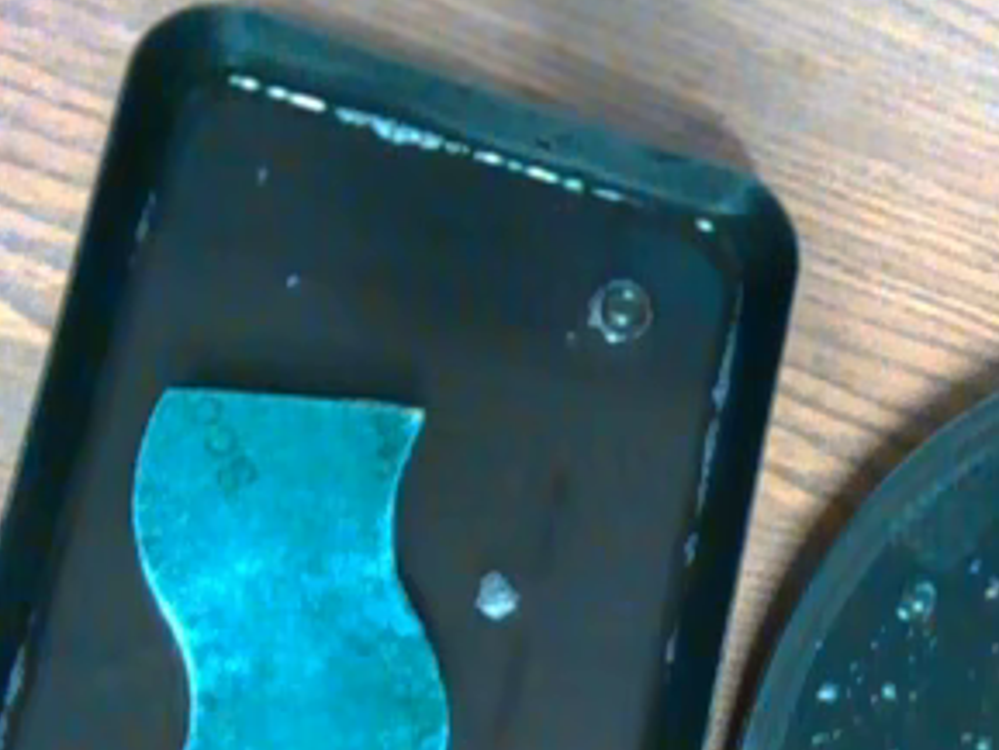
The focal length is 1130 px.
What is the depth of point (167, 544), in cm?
28.6
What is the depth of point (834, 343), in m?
0.380
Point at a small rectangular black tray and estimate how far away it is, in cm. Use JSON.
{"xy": [364, 226], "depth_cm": 32.9}
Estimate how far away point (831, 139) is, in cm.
38.5
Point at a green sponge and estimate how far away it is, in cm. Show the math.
Location: (264, 492)
Edge pixels: (170, 622), (411, 601)
Size in the image = √((411 - 170)² + (622 - 601)²) = 242 px
Actual size ≈ 6.1 cm
Distance = focal length · actual size / size in the image = 1130 · 6.1 / 242 = 28.5 cm
